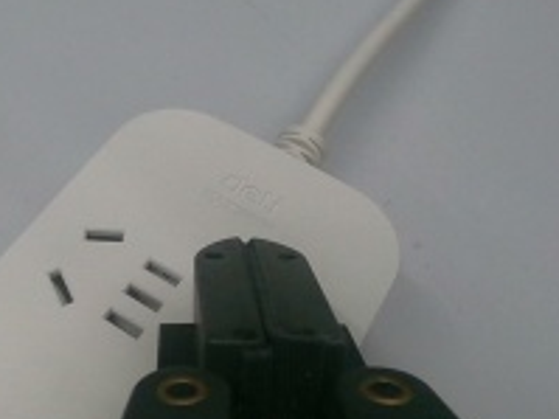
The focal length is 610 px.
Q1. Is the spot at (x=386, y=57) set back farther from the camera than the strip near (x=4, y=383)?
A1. yes

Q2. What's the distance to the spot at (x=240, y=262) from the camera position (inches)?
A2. Close to 3.7 inches.

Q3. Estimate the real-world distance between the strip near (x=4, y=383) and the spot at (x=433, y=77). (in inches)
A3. Around 6.1 inches.

